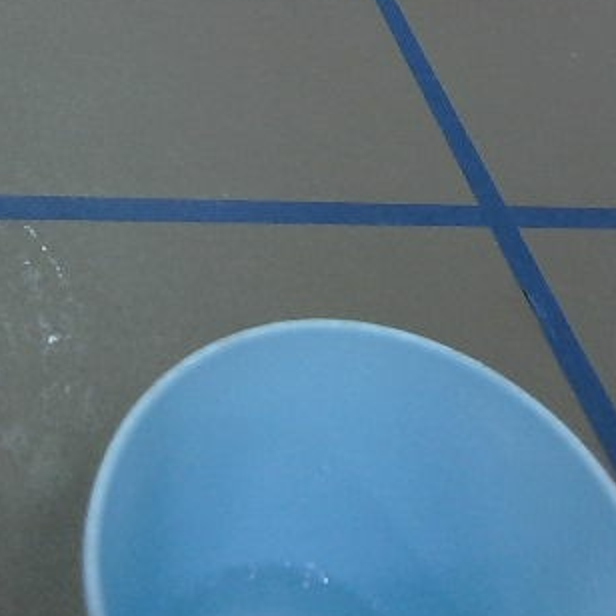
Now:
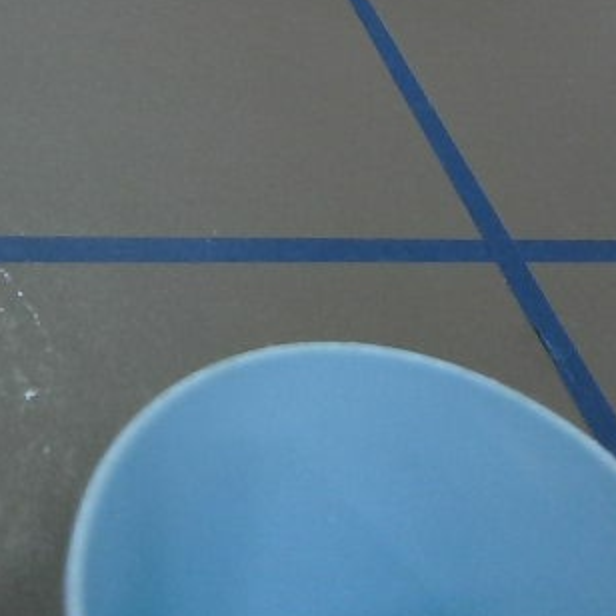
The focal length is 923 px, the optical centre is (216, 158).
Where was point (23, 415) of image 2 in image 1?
[46, 357]
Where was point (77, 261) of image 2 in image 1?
[96, 219]
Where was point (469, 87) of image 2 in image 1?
[474, 59]
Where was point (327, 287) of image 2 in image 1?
[328, 247]
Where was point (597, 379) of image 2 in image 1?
[578, 336]
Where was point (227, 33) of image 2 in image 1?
[242, 4]
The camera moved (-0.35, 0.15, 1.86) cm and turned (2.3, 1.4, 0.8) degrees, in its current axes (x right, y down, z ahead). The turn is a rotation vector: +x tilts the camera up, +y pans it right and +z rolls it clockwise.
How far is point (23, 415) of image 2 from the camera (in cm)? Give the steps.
Same point in image 1: (46, 357)
Lens distortion: small
Without the rotation = (46, 357) rotated by (-2.3, -1.4, -0.8) degrees = (24, 400)
Parallax in y = 400 − 415 = -15 px
Pixels from centre = 400 − 158 = 242 px
Depth = (focal length × move down − pixels from centre × move ahead) / parallax = (923 × 0.15 − 242 × 1.86) / (-15) = (138.45 − 450.12) / (-15) = -311.67 / (-15) = 20.8 cm
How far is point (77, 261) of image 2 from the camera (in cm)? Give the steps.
Same point in image 1: (96, 219)
Lens distortion: small
Without the rotation = (96, 219) rotated by (-2.3, -1.4, -0.8) degrees = (74, 258)
Parallax in x = 74 − 77 = -3 px, too small to triangulate
Depth ≈ 25.5 cm
